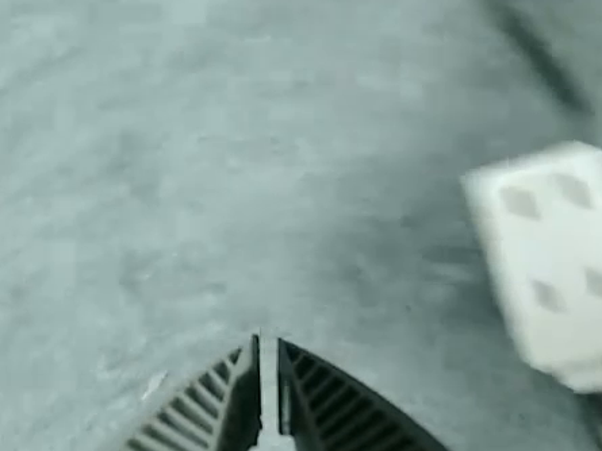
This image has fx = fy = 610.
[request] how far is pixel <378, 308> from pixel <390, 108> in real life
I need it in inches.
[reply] about 2.2 in
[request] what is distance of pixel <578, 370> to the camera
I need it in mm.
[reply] about 145 mm
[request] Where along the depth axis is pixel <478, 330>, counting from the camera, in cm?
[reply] about 16.2 cm
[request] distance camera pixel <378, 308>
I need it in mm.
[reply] about 169 mm
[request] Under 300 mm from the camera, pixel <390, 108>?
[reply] yes
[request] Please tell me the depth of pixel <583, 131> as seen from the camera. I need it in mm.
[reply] about 162 mm
